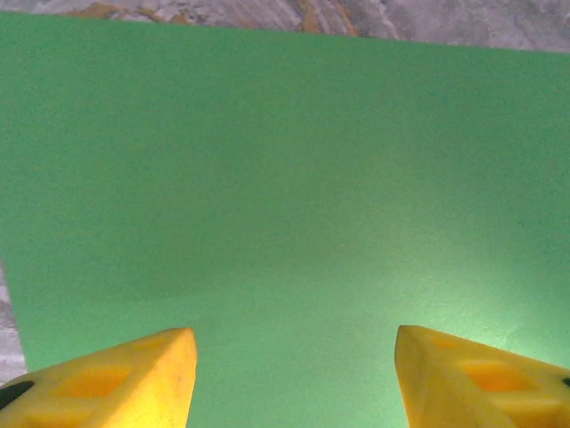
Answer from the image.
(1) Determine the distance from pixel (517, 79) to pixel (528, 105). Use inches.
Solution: 0.3 inches
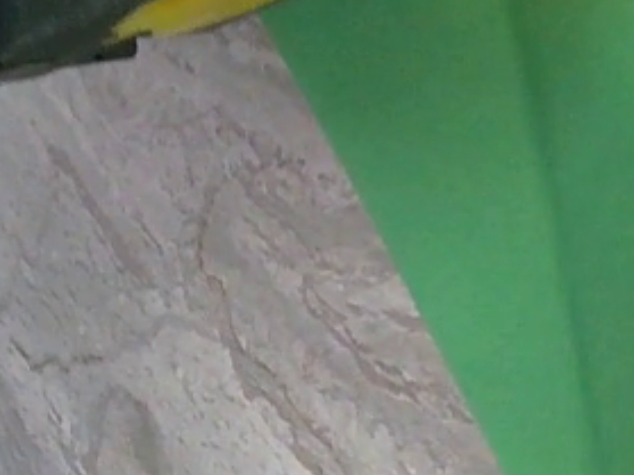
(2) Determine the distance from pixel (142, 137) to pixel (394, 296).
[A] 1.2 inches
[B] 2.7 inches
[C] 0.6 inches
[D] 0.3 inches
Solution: [B] 2.7 inches
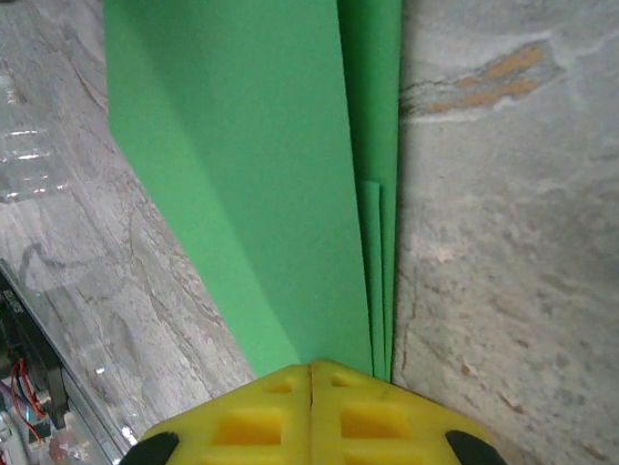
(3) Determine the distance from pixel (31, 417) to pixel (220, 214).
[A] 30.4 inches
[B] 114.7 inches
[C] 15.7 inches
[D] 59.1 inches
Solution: [C] 15.7 inches
